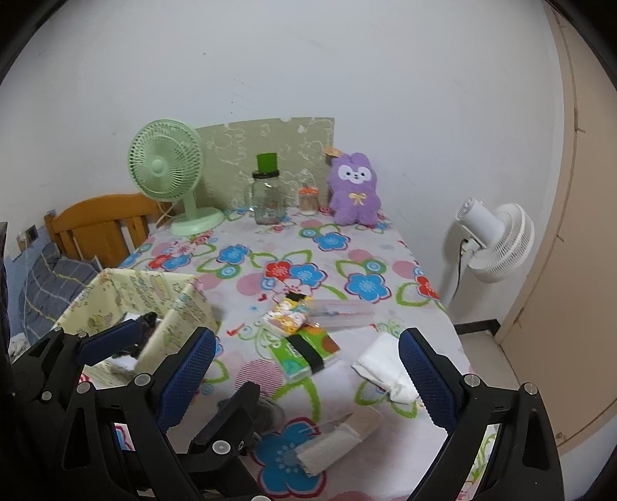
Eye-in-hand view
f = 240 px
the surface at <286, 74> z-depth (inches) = 20
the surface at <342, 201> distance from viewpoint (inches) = 23
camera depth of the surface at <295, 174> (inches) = 27
